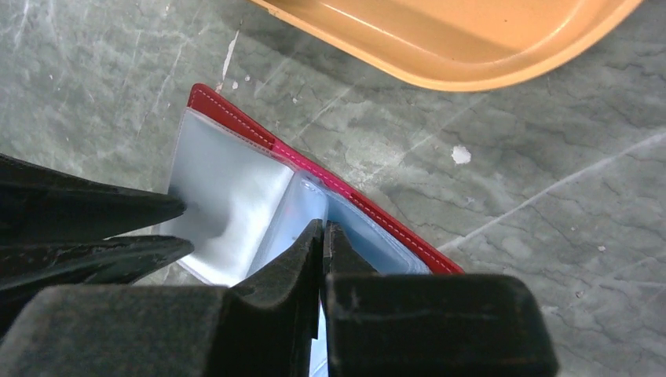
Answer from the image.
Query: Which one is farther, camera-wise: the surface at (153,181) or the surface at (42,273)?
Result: the surface at (153,181)
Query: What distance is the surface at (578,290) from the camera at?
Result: 11.9 centimetres
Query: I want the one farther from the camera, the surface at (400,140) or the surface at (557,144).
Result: the surface at (400,140)
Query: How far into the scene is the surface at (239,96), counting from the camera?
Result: 16.9 centimetres
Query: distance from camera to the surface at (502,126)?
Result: 11.9 centimetres
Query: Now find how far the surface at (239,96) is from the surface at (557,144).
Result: 13.8 centimetres
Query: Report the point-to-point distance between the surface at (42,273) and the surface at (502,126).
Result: 17.3 centimetres
